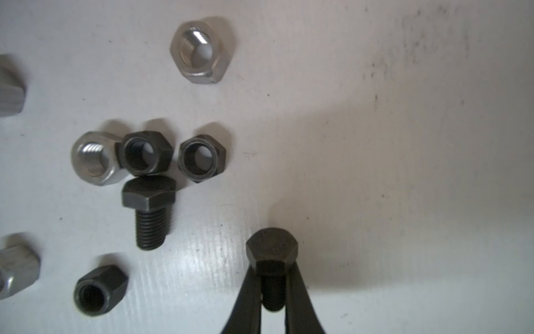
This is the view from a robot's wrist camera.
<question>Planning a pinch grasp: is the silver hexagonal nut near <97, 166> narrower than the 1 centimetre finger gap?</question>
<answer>No.</answer>
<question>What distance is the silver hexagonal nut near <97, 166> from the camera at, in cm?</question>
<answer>9.9</answer>
